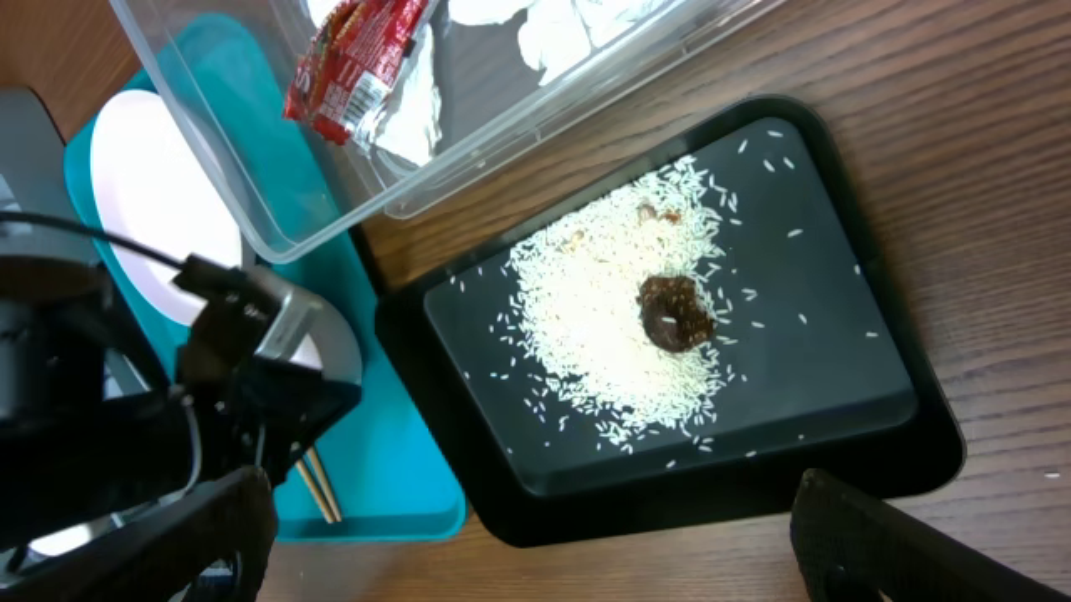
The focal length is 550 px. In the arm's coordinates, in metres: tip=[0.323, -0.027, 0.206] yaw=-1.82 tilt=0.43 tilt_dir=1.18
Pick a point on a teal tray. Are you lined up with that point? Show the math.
Teal tray: at (395, 485)
Going straight down, the gripper lands at: (704, 231)
Error right in the image ≈ -0.222 m
Error up in the image ≈ -0.240 m
Image right, in the arm's axes = (cos(yaw), sin(yaw)) = (cos(-1.82), sin(-1.82)) = (-0.247, -0.969)
Image up, in the arm's axes = (-sin(yaw), cos(yaw)) = (0.969, -0.247)
Move = error right × image right + error up × image up = -0.222 × (-0.247, -0.969) + (-0.240) × (0.969, -0.247) = (-0.178, 0.274) m
Goal = tip + move = (0.323, -0.027) + (-0.178, 0.274) = (0.145, 0.247) m
Length of the move = √((-0.178)² + 0.274²) = 0.327 m
Lined up (within 0.02 m)? 0.327 ≥ 0.02, so no
